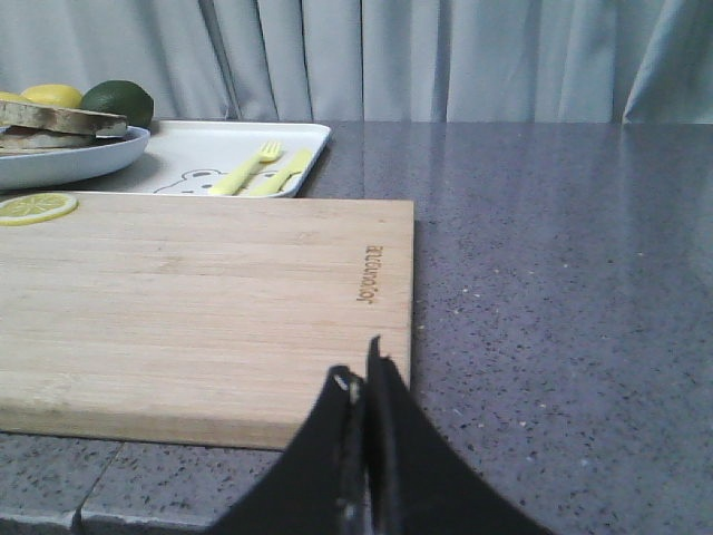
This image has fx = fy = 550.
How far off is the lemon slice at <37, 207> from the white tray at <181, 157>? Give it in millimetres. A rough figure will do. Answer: Roughly 200 millimeters
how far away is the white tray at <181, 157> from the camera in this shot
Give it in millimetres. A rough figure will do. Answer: Roughly 584 millimeters
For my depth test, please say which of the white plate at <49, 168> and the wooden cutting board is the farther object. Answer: The white plate
